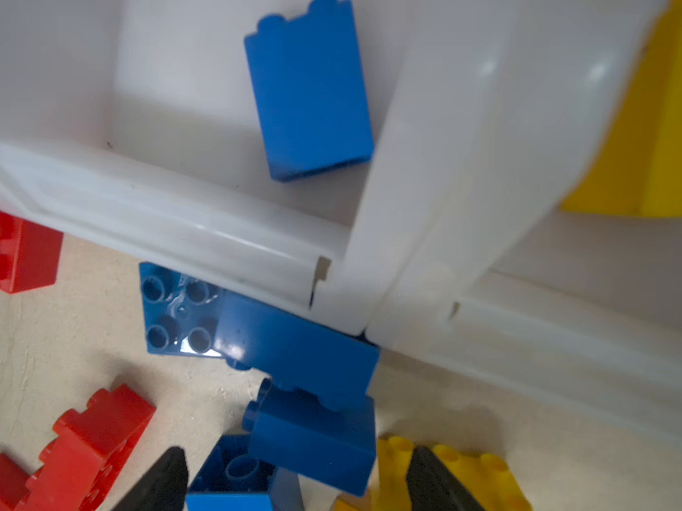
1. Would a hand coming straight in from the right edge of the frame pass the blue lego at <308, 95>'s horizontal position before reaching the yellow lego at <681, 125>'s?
no
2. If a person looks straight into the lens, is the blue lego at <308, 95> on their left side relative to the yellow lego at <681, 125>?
no
